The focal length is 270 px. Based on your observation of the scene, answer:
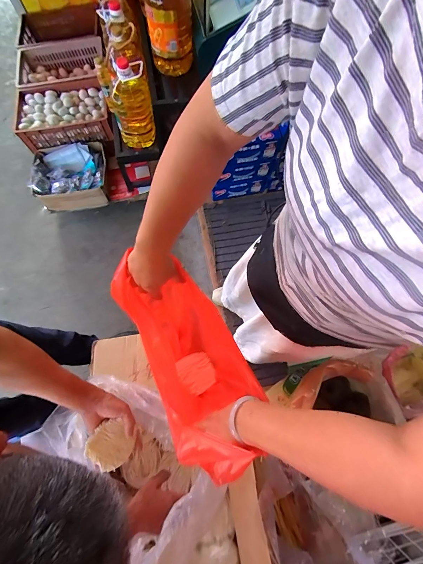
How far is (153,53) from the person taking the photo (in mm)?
1028

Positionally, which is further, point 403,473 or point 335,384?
point 335,384

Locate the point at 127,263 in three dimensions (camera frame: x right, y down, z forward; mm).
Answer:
(-145, -34, 473)

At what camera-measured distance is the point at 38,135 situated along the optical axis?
1.328 metres

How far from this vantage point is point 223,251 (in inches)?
54.07

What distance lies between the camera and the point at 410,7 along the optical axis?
0.499 feet

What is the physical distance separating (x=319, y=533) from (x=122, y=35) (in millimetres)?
1698

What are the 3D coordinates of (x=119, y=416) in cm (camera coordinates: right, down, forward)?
(-20.4, 29.3, 61.2)

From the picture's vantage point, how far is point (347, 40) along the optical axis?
0.184 metres

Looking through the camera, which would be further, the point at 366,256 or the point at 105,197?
the point at 105,197

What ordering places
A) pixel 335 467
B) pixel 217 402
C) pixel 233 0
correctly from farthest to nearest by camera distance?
pixel 233 0
pixel 217 402
pixel 335 467

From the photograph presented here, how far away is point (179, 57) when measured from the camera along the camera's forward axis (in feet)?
3.341

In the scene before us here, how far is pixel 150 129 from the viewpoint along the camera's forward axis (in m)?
1.145

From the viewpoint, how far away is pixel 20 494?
158 millimetres

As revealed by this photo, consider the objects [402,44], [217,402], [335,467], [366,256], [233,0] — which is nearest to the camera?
[402,44]

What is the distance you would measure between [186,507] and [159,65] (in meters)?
1.371

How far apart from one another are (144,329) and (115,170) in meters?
1.252

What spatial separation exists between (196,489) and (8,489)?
0.428 m

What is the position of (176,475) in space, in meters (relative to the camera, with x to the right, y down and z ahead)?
(-0.091, 0.499, 0.728)

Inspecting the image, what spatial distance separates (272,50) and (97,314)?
1.292 meters

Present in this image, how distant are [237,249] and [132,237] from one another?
56.0cm

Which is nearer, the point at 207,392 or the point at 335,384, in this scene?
the point at 207,392

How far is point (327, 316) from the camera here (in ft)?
1.322
